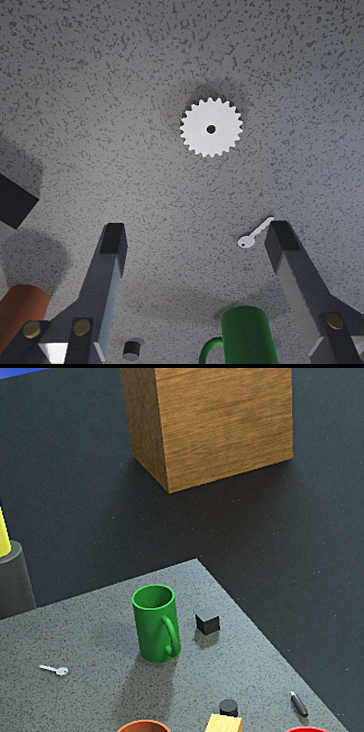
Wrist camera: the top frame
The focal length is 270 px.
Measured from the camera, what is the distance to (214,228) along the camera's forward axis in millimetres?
289

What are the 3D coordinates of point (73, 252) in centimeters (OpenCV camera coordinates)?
(-12.8, 8.3, 31.3)

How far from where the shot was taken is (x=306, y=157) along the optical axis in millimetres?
241

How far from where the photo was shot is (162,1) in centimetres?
17.9

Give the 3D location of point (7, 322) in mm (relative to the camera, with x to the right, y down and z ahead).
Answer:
(-197, 159, 300)

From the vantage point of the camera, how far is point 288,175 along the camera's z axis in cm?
25.2

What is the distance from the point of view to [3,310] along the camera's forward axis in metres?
0.312

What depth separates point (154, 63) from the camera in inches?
7.86

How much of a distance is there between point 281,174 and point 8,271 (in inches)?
13.48

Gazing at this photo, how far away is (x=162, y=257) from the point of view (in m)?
0.315

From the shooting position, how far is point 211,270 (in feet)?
1.072

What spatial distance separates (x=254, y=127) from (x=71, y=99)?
0.501ft

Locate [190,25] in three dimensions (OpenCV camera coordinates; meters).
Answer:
(0.006, -0.109, 0.186)

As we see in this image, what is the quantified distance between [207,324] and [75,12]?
0.404 meters

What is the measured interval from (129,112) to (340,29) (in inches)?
6.50

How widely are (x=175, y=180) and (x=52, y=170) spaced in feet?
0.384

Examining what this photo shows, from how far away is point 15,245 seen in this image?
0.307 metres

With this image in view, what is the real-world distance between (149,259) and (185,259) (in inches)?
1.69
